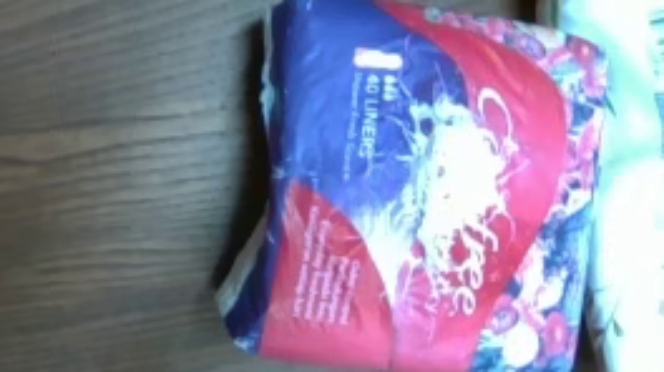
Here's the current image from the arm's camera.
**If only the left half of the picture were kept, would the cream tube be cropped out?**
Yes.

**Suppose a fan blew on the cream tube from the side that faces away from the centre of the picture. Which way would it get pushed, left or right?**
Left.

